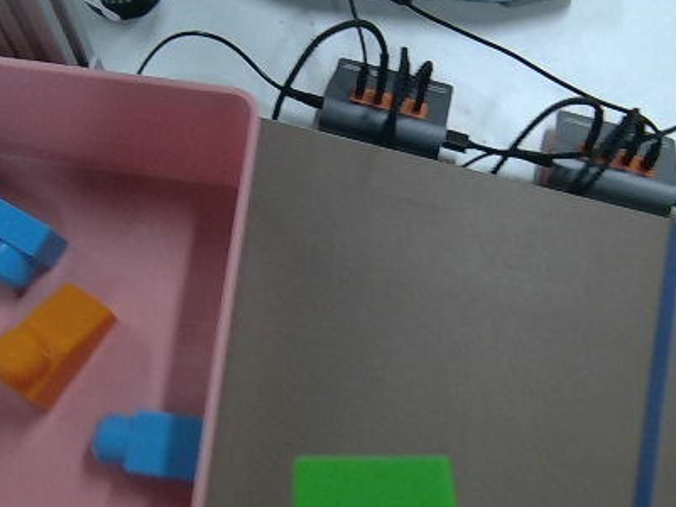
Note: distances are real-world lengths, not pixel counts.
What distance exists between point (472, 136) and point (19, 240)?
352mm

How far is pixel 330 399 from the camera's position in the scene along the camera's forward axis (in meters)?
0.440

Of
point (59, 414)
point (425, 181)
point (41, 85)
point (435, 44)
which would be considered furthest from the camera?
point (435, 44)

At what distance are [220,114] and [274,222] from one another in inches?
3.54

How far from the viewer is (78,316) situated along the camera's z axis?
16.50 inches

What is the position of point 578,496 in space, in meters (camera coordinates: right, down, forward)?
(0.133, 0.134, 0.434)

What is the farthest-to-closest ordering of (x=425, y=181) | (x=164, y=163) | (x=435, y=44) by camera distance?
(x=435, y=44)
(x=425, y=181)
(x=164, y=163)

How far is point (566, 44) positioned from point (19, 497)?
0.529m

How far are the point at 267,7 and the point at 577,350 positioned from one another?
37.5 cm

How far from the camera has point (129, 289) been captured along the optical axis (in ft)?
1.484

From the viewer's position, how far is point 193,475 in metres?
0.389

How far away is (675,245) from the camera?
1.597 feet

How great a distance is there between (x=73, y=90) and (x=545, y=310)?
0.292 meters

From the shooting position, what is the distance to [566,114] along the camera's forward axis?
24.15 inches

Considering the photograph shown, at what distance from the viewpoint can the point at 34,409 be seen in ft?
1.398

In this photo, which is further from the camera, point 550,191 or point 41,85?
point 550,191

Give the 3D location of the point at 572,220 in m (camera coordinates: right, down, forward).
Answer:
(0.144, -0.020, 0.488)

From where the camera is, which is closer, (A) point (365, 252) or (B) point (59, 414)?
(B) point (59, 414)

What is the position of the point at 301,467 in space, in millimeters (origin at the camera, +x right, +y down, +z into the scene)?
(-7, 44, 159)

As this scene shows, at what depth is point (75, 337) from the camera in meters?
0.411

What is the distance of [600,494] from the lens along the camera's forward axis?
435 millimetres

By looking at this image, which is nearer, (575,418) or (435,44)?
(575,418)

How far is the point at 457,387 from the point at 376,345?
52 millimetres
